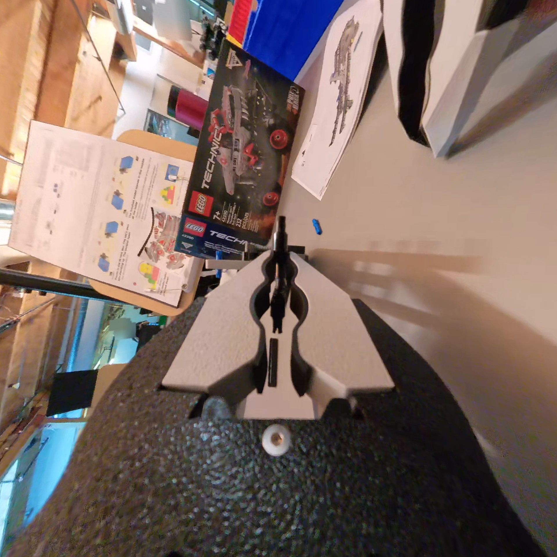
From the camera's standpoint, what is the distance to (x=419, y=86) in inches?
5.33

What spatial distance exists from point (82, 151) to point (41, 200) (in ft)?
0.481

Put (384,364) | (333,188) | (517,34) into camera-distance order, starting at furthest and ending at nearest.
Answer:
(333,188)
(517,34)
(384,364)

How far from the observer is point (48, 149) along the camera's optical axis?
49.8cm

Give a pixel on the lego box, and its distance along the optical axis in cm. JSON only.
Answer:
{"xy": [241, 168], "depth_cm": 36.2}

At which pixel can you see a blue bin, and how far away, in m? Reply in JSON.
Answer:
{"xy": [280, 29], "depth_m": 0.379}

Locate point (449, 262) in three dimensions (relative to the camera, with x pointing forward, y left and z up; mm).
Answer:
(128, -93, 9)

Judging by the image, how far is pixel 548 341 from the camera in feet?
0.294

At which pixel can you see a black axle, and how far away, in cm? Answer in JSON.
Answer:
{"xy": [282, 229], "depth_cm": 13.3}

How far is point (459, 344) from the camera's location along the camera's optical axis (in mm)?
115

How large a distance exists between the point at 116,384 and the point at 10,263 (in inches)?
190.14

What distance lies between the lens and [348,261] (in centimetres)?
20.4

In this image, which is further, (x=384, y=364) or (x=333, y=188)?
(x=333, y=188)

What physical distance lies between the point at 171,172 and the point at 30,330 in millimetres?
6712

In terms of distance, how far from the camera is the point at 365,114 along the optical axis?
22.8 cm

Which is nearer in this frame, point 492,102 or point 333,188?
point 492,102

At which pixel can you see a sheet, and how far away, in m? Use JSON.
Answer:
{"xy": [95, 205], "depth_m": 0.482}

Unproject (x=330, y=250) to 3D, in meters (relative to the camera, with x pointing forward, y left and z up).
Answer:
(0.231, -0.051, 0.028)

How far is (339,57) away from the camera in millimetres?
262

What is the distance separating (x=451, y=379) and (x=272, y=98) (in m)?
0.434

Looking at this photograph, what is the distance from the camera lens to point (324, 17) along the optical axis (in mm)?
356
